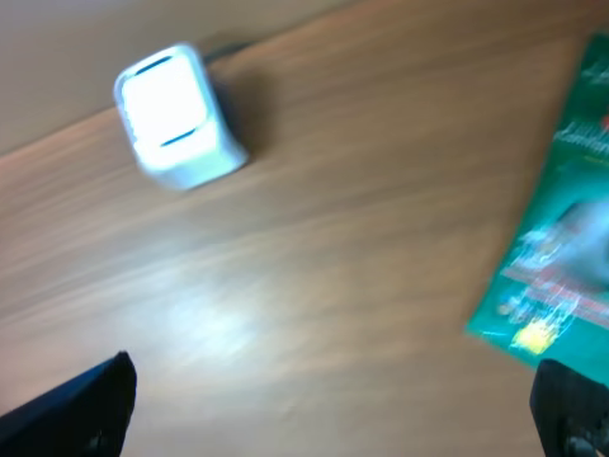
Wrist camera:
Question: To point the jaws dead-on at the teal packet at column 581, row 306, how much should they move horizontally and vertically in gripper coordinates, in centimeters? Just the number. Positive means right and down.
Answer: [19.4, 11.9]

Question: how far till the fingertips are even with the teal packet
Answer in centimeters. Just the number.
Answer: 19.7

